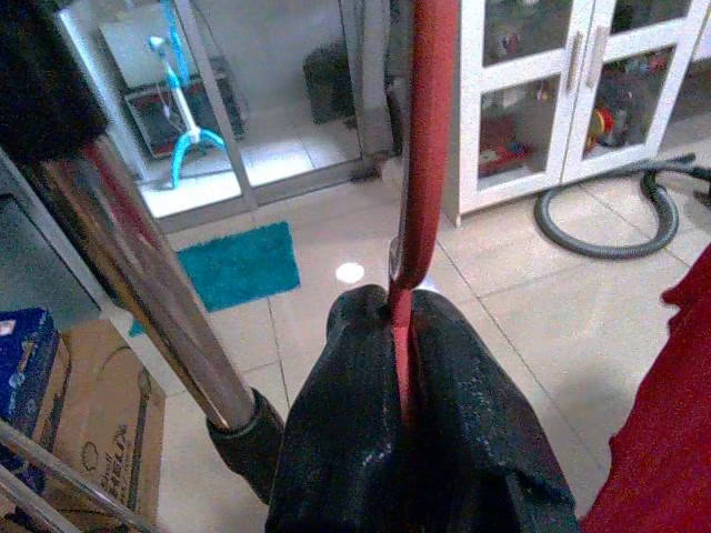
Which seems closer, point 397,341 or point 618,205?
point 397,341

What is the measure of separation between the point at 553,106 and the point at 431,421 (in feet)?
4.132

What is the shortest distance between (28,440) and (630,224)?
1.357 meters

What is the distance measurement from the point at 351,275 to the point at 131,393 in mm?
577

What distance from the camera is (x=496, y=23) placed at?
1050 mm

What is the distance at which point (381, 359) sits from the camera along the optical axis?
0.067 meters

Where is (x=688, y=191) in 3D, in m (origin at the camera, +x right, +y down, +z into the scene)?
(0.934, -0.223, 1.271)

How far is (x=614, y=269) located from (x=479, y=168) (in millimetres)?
445

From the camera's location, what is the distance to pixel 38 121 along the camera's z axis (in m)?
0.130

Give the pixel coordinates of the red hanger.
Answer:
[429,143]

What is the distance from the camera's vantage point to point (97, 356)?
2.714 feet

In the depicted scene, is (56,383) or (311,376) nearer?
(311,376)

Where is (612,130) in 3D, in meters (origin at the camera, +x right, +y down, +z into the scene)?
(0.731, -0.402, 1.290)

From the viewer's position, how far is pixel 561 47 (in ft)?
3.420

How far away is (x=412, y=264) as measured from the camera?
0.069m

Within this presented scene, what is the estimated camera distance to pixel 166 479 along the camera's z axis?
35.04 inches

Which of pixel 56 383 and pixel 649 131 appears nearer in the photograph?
pixel 56 383

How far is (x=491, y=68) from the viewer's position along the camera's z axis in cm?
102.0
